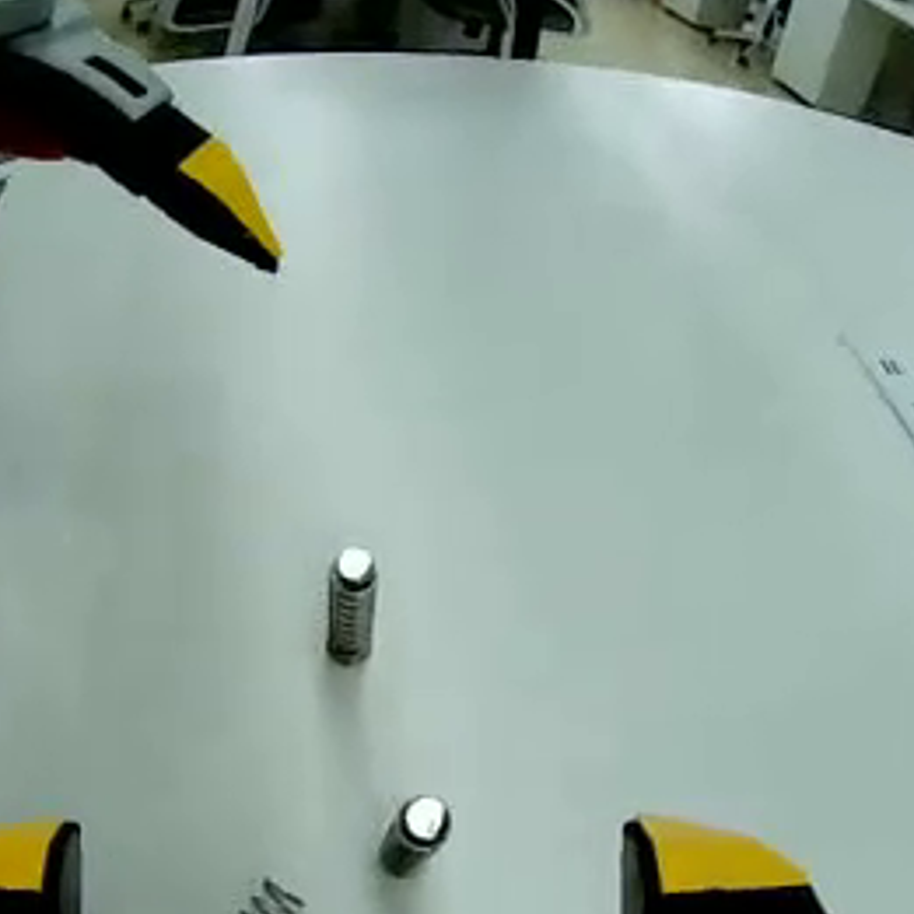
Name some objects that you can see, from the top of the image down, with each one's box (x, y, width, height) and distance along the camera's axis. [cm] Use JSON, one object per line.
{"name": "small metal cylinder", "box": [326, 546, 49, 116], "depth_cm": 22.8}
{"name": "small metal cylinder", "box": [378, 795, 74, 80], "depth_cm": 18.0}

